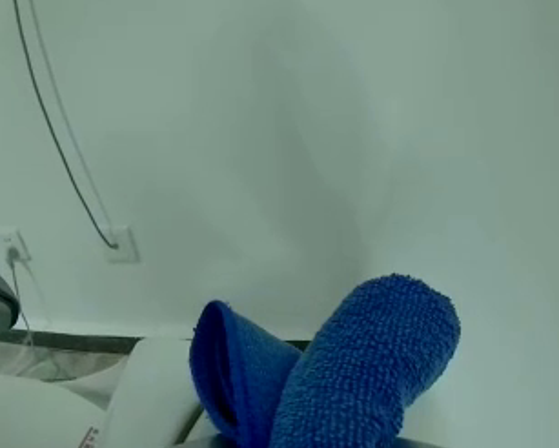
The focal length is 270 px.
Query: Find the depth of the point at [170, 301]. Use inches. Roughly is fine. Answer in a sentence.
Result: The depth is 27 in.
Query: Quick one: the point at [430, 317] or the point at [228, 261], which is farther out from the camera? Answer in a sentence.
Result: That's the point at [228, 261].
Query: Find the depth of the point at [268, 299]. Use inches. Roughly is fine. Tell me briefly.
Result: 27 in, roughly.
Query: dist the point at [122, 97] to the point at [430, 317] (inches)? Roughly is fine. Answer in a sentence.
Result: I get 23 in.
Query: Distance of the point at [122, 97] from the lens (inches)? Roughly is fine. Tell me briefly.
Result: Around 19 in.
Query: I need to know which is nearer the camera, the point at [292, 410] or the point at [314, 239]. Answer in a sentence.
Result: It looks like the point at [292, 410] is nearer.
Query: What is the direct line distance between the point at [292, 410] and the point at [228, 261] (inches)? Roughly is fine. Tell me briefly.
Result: approx 24 in
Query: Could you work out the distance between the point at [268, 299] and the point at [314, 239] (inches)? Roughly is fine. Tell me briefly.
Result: About 8 in.
